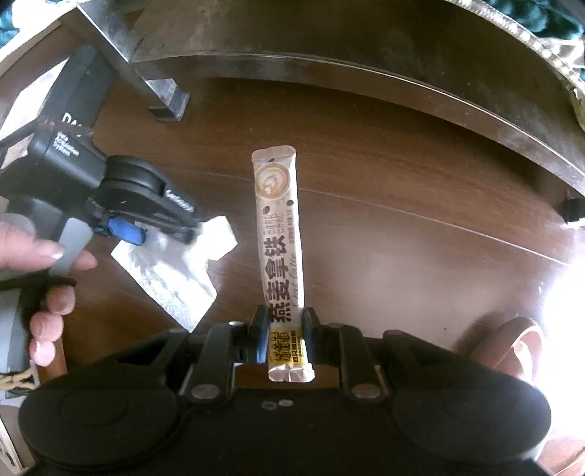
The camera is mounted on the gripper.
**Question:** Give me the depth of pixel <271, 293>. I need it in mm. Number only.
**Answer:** 131

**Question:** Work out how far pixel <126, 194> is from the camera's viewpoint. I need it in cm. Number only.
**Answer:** 14.0

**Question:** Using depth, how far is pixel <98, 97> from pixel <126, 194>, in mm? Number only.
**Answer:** 298

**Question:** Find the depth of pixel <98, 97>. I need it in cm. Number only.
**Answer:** 27.9

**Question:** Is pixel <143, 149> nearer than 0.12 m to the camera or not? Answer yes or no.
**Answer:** No.

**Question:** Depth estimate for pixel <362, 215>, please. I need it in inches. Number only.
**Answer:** 10.0

